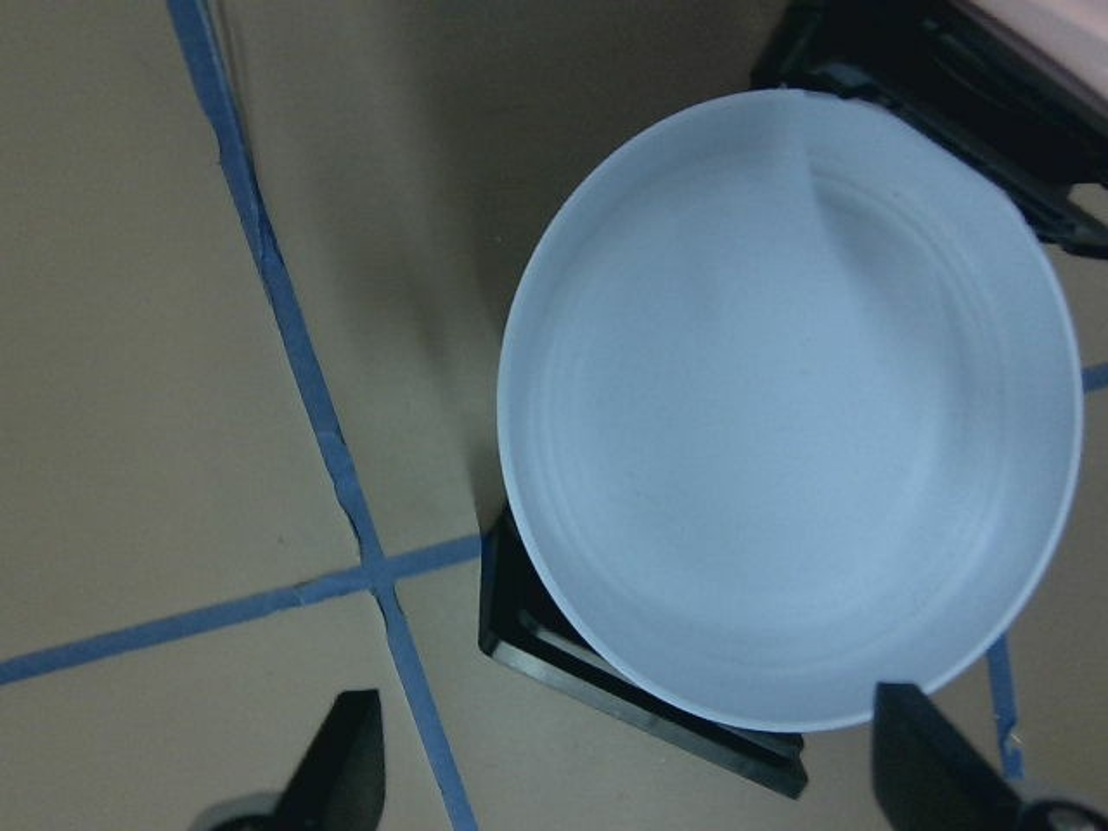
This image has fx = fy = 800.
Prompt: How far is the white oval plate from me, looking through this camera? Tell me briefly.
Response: The camera is 284 mm from the white oval plate.

